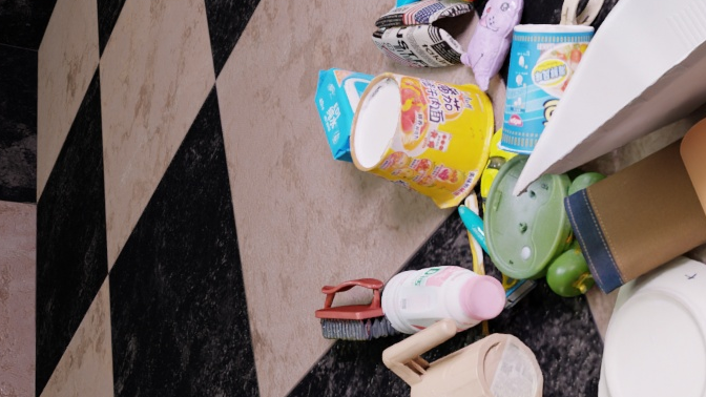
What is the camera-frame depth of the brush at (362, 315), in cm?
115.4
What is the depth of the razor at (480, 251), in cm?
96.8
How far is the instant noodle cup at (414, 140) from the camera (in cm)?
103.7
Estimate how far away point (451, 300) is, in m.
0.93
